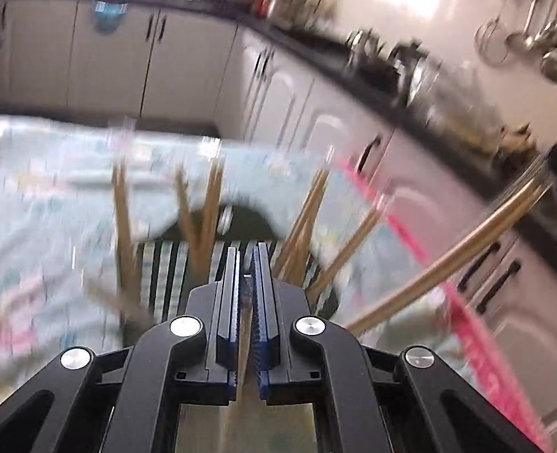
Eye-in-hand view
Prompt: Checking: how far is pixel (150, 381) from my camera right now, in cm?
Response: 6.2 centimeters

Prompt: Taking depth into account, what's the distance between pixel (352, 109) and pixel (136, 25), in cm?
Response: 117.2 centimeters

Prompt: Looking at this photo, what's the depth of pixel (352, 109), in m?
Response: 0.895 meters

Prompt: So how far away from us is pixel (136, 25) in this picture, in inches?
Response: 53.7 inches

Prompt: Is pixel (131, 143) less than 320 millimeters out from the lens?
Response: no

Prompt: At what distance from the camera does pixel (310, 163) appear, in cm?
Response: 75.9 centimeters

